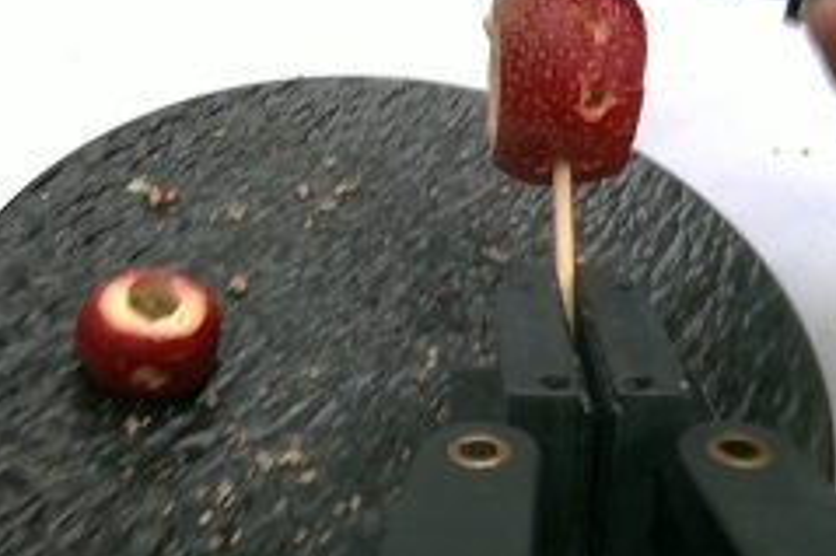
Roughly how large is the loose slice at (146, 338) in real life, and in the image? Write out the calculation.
True span: about 2.8 cm
Edge pixels: (146, 271), (146, 396)
Apparent span = 396 - 271 = 125 px
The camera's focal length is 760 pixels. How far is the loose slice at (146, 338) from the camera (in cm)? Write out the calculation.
Distance = focal length * true span / apparent span = 760 * 2.8 / 125 = 17.0 cm
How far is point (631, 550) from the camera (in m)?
0.08
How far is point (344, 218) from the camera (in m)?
0.22
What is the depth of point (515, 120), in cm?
8.9
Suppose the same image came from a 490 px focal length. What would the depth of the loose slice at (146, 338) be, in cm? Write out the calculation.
Distance = focal length * true span / apparent span = 490 * 2.8 / 125 = 11.0 cm
